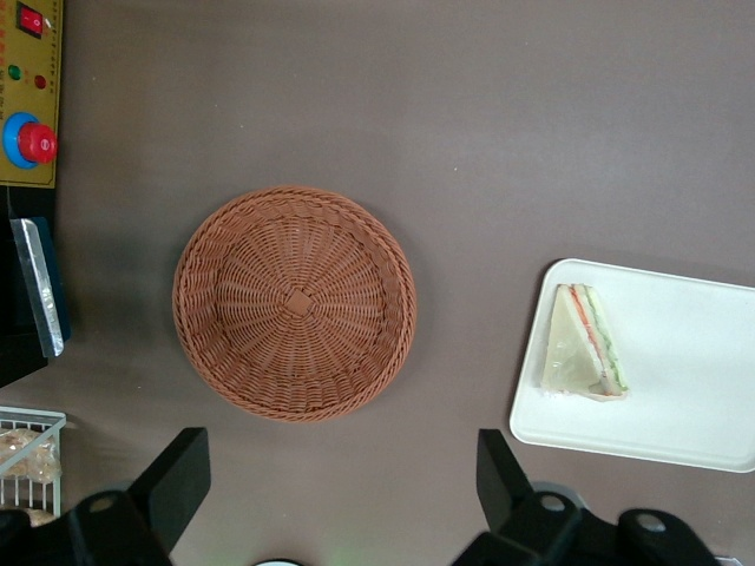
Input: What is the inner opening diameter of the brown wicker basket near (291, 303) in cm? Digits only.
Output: 27.5
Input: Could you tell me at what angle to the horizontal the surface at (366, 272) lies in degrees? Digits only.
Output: 3
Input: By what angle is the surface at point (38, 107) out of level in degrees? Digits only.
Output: 86
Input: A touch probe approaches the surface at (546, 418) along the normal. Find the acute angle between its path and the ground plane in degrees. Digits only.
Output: 89
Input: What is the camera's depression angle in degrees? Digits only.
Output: 78
